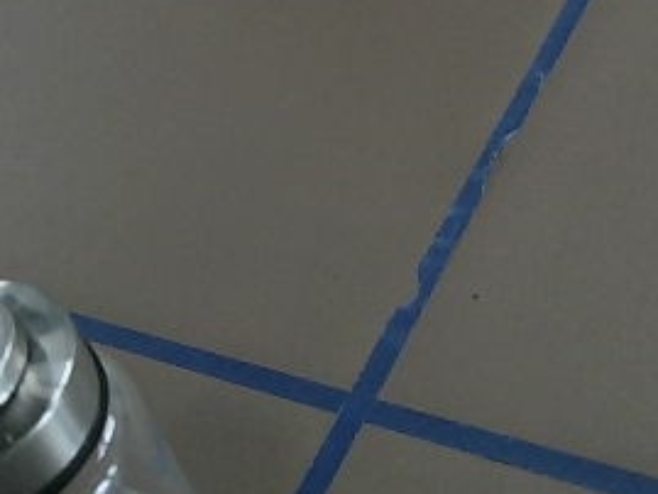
what depth is the point at [167, 363] at
I need it in centimetres. Leave out the unit.
42.0

Which has the larger distance to the camera, the point at [1, 135] or the point at [128, 331]?
point at [1, 135]

How much is the distance from the point at [170, 174] to the point at [654, 353] in centimetres? Leave out the unit.
22.0

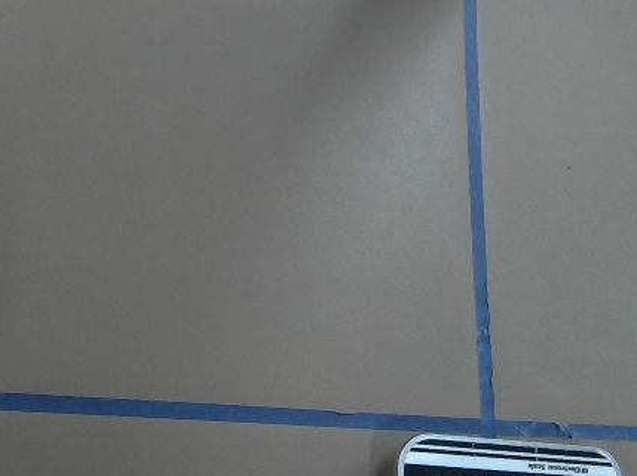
what depth is the point at [501, 245] at
I need it in centimetres. Leave out the unit.
47.8

Which has the larger distance to the camera, the point at [109, 178] or the point at [358, 65]?
point at [358, 65]

How much is the distance from the point at [563, 278] to the point at [109, 178] in centimetres? Leave out the unit.
30.9

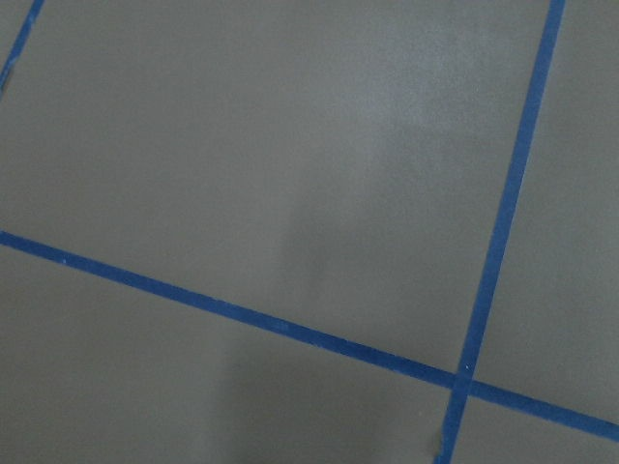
what depth is the point at [133, 205] at
I need it in centimetres. Leave out the unit.
32.9

How much is the distance from the point at [173, 205] to the point at [73, 172] in centimetres? Leave out the unit.
8.6

